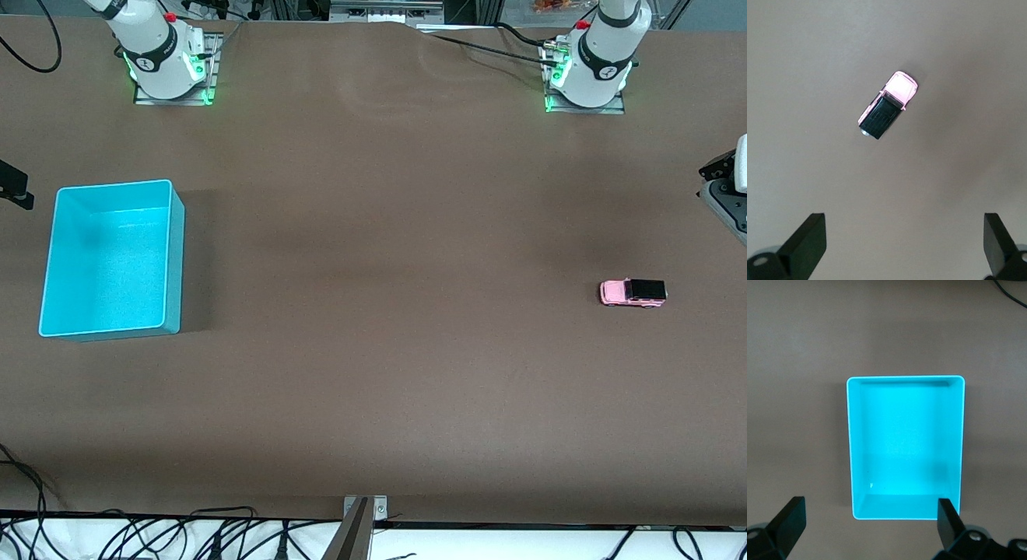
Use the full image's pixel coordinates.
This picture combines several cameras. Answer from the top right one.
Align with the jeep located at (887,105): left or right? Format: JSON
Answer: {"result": "left"}
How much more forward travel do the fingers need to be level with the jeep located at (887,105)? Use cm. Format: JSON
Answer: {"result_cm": 31.2}
